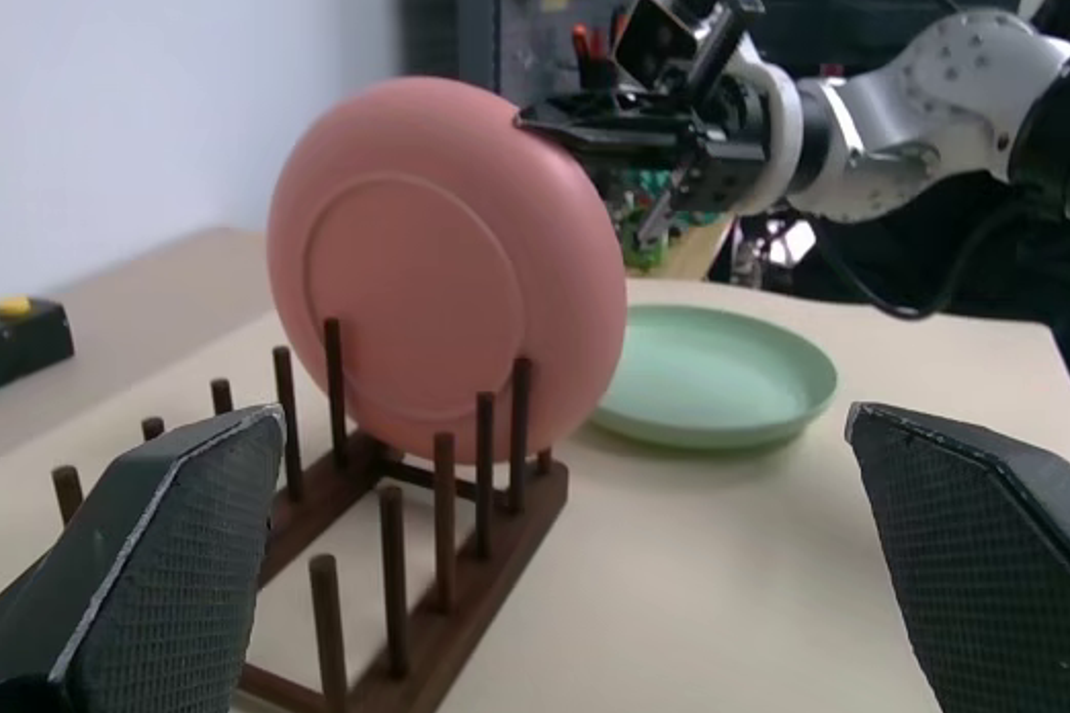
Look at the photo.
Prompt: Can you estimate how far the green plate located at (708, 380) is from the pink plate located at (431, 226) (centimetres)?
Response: approximately 26.5cm

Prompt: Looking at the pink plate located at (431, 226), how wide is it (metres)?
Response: approximately 0.159m

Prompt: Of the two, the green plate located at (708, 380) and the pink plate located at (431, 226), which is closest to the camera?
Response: the pink plate

